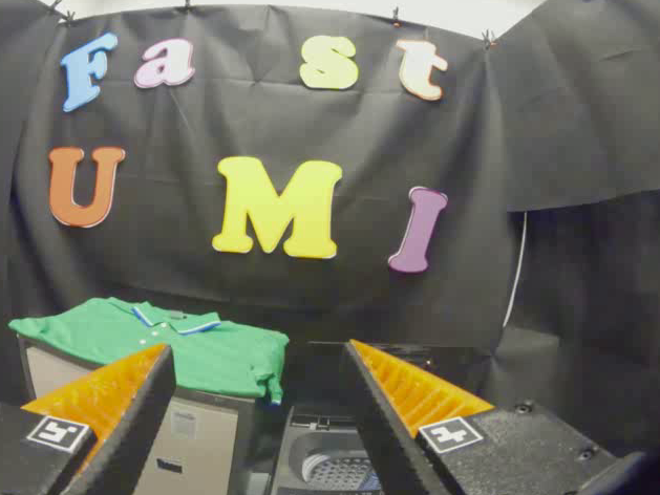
the spot at (448, 307) distance from lens = 39.1 inches
depth to the spot at (370, 20) = 36.2 inches
3D dist the spot at (370, 20) to the spot at (460, 156) = 24.7 inches
sensor-to-spot at (460, 156) distance = 38.2 inches
depth at the spot at (255, 97) = 35.4 inches
